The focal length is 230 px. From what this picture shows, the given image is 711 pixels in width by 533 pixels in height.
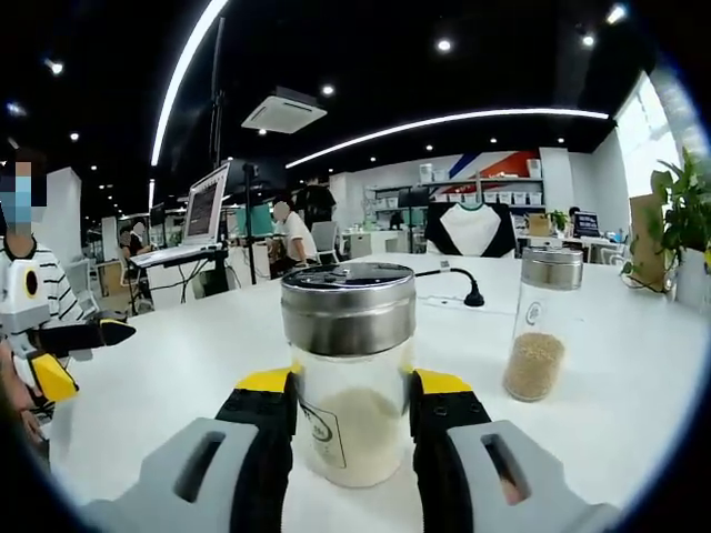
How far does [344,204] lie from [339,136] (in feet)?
6.587

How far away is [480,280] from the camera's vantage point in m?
0.515

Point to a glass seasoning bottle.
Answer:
(350,422)

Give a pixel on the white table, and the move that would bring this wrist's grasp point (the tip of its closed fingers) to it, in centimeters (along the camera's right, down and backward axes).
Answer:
[200, 366], offset (-18.9, 6.2, -8.1)

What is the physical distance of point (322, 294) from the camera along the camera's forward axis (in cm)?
7.1

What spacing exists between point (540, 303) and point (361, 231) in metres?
3.613

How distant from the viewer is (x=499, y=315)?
304mm

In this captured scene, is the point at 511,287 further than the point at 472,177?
No

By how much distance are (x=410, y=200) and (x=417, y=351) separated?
3.758 meters

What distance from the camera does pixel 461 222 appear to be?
1075 millimetres

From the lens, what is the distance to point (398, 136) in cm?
453.0

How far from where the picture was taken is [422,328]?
0.987 feet

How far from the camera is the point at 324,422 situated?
7.9 centimetres

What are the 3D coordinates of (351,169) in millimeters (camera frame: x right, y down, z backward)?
(-62, -2523, -5773)

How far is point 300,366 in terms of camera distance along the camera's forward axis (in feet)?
0.264

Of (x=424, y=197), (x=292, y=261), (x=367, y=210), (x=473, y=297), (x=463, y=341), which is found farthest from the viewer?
(x=367, y=210)

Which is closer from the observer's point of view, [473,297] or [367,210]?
[473,297]

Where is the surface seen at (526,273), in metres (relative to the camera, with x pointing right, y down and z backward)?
(0.124, 0.006, -0.135)

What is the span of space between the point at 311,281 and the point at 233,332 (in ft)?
0.971
